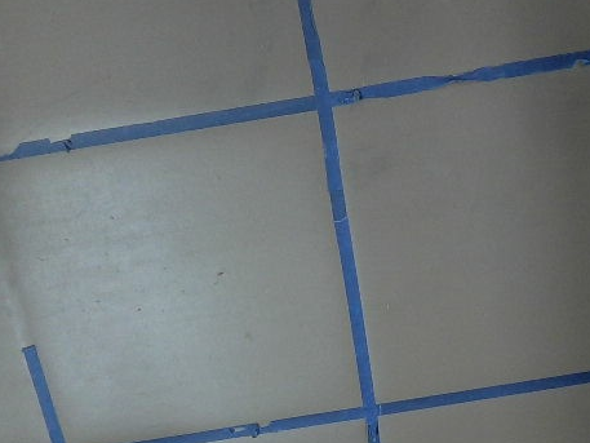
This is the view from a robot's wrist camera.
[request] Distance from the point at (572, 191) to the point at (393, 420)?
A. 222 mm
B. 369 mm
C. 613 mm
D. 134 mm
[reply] A
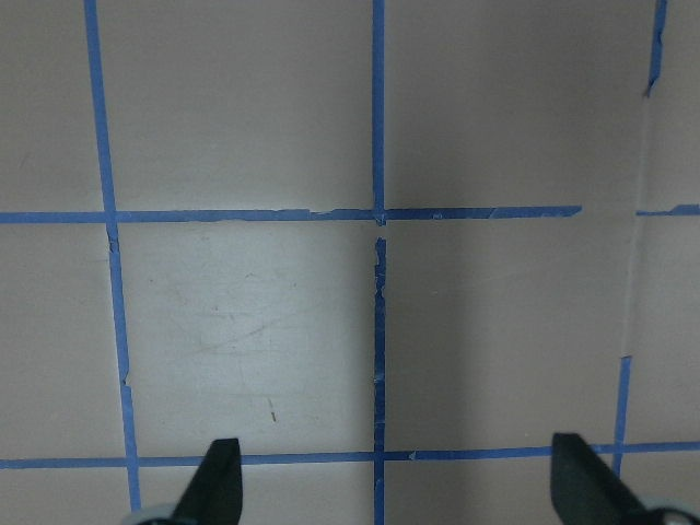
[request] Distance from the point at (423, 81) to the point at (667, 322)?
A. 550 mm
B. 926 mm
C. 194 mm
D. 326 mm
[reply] D
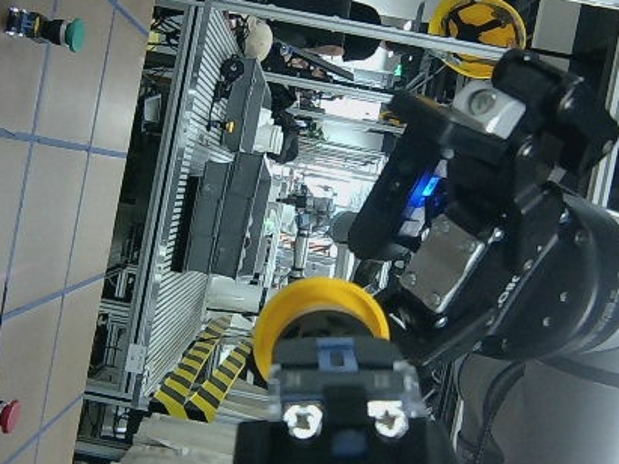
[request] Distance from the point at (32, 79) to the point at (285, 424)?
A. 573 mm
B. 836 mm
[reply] B
